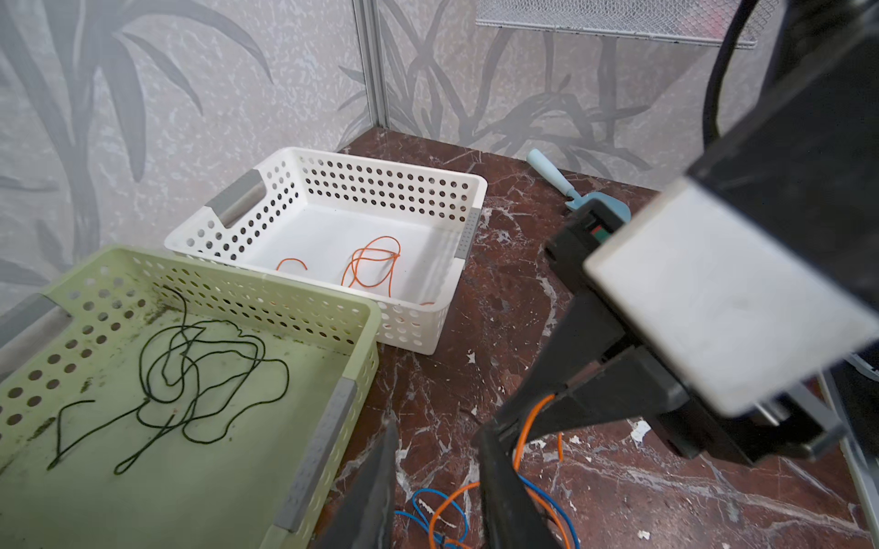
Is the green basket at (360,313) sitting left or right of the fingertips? Left
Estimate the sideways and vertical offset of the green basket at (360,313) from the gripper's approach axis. Left: 2.6 inches / down: 2.4 inches
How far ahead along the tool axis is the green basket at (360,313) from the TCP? Approx. 6.3 inches
